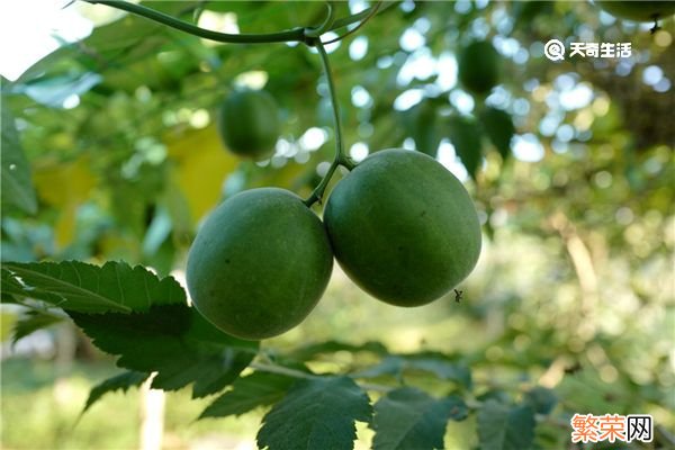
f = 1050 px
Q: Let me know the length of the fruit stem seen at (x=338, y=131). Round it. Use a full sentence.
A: At its longest, the fruit stem seen at (x=338, y=131) measures roughly 6 cm.
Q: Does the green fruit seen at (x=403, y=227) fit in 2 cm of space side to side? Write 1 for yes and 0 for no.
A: 0
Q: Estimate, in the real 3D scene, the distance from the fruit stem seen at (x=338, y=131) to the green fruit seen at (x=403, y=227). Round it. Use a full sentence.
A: A string stretched from the fruit stem seen at (x=338, y=131) to the green fruit seen at (x=403, y=227) would measure 5 cm.
